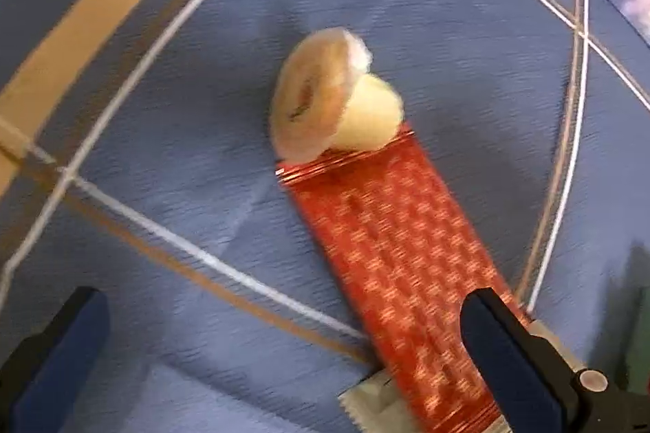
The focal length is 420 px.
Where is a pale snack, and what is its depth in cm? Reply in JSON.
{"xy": [327, 104], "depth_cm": 12.8}
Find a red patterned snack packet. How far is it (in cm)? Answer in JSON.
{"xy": [404, 252], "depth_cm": 14.4}
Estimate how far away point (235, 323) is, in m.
0.142
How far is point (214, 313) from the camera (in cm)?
14.2
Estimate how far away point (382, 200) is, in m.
0.154
